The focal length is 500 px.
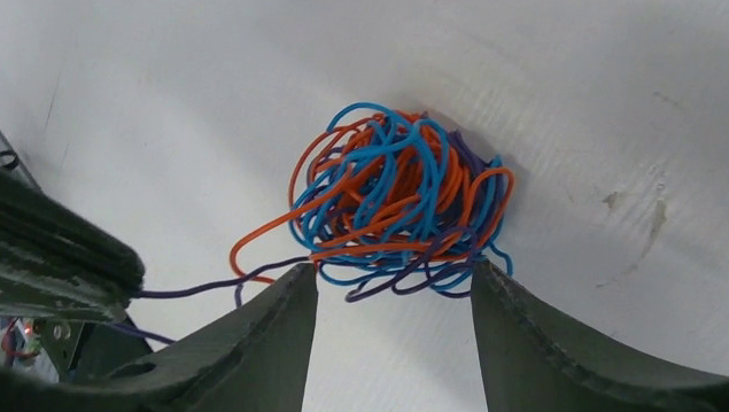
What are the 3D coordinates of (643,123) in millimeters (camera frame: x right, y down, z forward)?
(92, -27, 157)

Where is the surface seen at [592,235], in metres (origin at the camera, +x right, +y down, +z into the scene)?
(0.079, 0.010, 0.167)

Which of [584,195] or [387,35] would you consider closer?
[584,195]

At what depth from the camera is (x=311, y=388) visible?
246 mm

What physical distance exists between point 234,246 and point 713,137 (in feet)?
0.699

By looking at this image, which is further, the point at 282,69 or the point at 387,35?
the point at 282,69

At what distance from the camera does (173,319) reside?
0.314 m

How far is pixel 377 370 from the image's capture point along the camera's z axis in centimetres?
22.2

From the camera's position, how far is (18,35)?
44.1 cm

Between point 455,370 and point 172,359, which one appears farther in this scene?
point 455,370

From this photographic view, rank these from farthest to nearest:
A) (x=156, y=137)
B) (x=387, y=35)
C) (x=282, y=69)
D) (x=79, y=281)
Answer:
(x=156, y=137) → (x=282, y=69) → (x=387, y=35) → (x=79, y=281)

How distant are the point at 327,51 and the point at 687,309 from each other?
18.2cm

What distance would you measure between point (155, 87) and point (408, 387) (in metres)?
0.242

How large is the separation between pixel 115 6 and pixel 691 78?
1.156 feet

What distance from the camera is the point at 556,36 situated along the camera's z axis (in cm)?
17.3

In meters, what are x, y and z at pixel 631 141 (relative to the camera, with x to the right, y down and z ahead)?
(0.089, -0.022, 0.159)

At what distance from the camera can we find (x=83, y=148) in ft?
1.237

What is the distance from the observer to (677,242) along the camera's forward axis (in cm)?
15.1

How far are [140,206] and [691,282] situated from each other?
0.313m

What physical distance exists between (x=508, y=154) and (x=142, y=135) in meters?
0.248

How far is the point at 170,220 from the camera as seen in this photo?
1.028 feet

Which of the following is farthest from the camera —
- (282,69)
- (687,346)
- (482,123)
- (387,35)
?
(282,69)

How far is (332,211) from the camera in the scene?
0.181 metres
